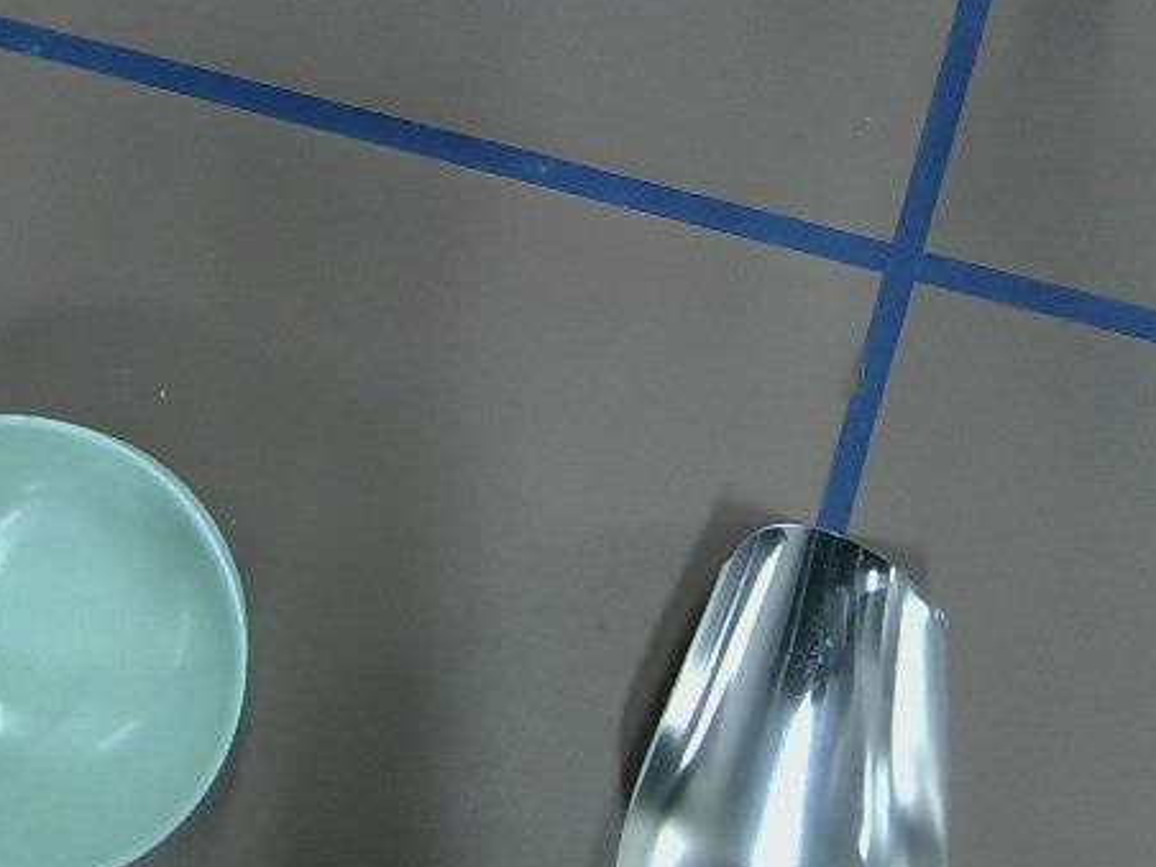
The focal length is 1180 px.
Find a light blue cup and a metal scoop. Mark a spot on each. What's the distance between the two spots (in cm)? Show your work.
Light blue cup: at (11, 615), depth ~ 37.9 cm
Metal scoop: at (791, 794), depth ~ 35.5 cm
Difference across the image ~ 24.8 cm
Depth difference = 37.9 - 35.5 = 2.4 cm
Total distance = sqrt(difference across the image**2 + depth difference**2) = sqrt(24.8**2 + 2.4**2) = 24.9 cm
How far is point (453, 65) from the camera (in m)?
0.382
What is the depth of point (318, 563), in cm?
38.7
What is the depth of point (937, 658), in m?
0.371
